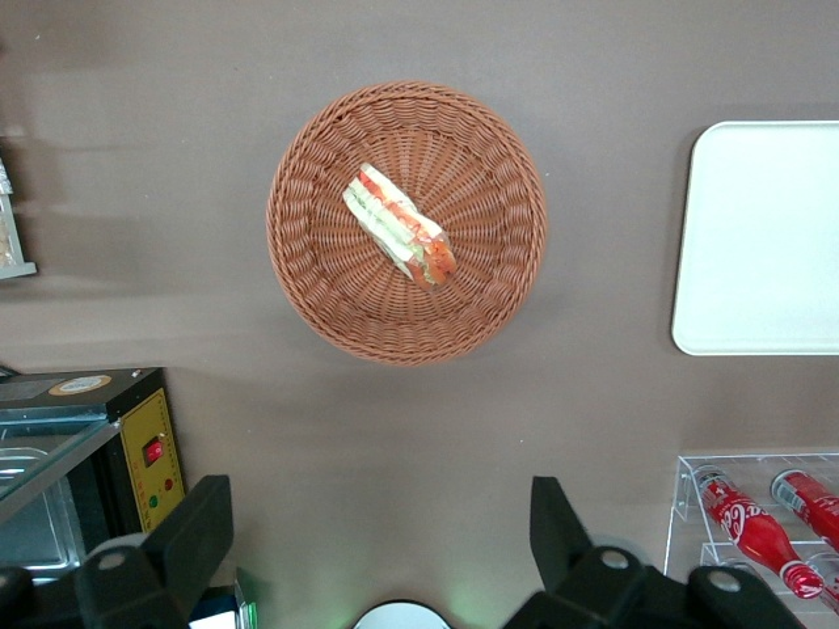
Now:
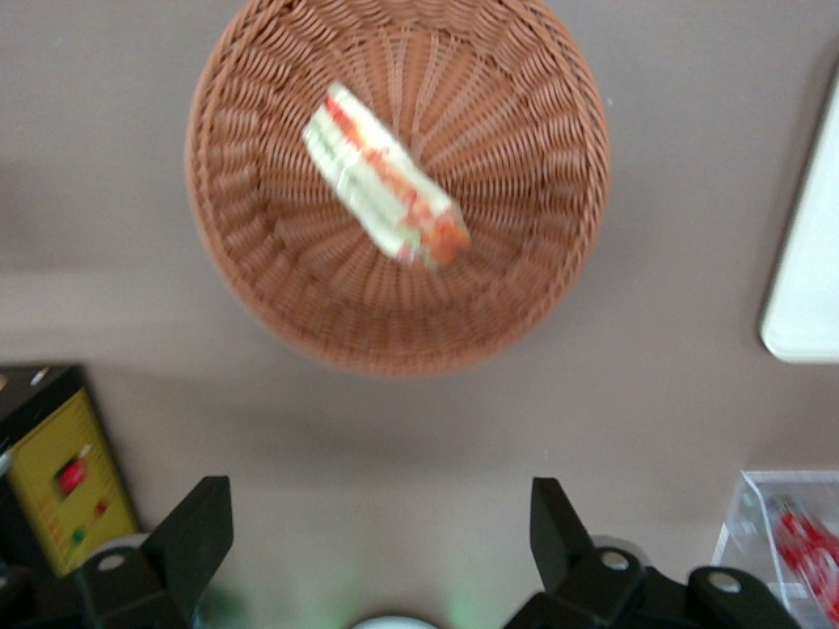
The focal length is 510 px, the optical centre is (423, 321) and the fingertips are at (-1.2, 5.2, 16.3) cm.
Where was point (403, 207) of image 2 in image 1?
[412, 233]
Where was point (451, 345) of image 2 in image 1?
[444, 342]
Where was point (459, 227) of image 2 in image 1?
[448, 249]
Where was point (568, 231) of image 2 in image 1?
[522, 258]
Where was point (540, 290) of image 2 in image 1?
[506, 299]
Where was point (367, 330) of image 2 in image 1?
[383, 335]
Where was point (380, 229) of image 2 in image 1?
[397, 247]
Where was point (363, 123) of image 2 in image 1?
[385, 186]
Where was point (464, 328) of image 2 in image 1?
[453, 329]
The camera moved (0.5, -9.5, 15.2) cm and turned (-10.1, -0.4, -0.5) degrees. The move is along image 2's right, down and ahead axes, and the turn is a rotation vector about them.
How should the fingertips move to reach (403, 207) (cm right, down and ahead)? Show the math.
Match in image 1: (412, 233)
Lens distortion: small
Corrected for the turn = (412, 233) rotated by (10.1, 0.4, 0.5) degrees = (416, 136)
Shift in y = 136 - 207 = -71 px
Pixels from centre = 136 - 321 = -185 px
Depth = (focal length × move down - pixels from centre × move ahead) / shift = (510 × (-9.5) - (-185) × 15.2) / (-71) = (-4845 - (-2812)) / (-71) = -2033 / (-71) = 28.6 cm
Right of the camera = (x - centre x) × depth / focal length = (403 - 423) × 28.6 / 510 = -1.1 cm
Down from the camera = (y - centre y) × depth / focal length = (207 - 321) × 28.6 / 510 = -6.4 cm
From the fingertips = (right, down, depth) - fingertips = (-1.1, -6.4, 28.6) - (-1.2, 5.2, 16.3) = (0.1, -11.6, 12.3) cm
Is that point where the fingertips would close? no
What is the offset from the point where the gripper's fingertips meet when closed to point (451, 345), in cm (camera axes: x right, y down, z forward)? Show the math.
Match in image 1: (444, 342)
Lens distortion: small
Corrected for the turn = (444, 342) rotated by (10.1, 0.4, 0.5) degrees = (448, 252)
Shift in y = 252 - 345 = -93 px
Pixels from centre = 252 - 321 = -69 px
Depth = (focal length × move down - pixels from centre × move ahead) / shift = (510 × (-9.5) - (-69) × 15.2) / (-93) = (-4845 - (-1048.8)) / (-93) = -3796.2 / (-93) = 40.8 cm
Right of the camera = (x - centre x) × depth / focal length = (451 - 423) × 40.8 / 510 = 2.2 cm
Down from the camera = (y - centre y) × depth / focal length = (345 - 321) × 40.8 / 510 = 1.9 cm
From the fingertips = (right, down, depth) - fingertips = (2.2, 1.9, 40.8) - (-1.2, 5.2, 16.3) = (3.4, -3.3, 24.5) cm
Is that point where the fingertips would close? no
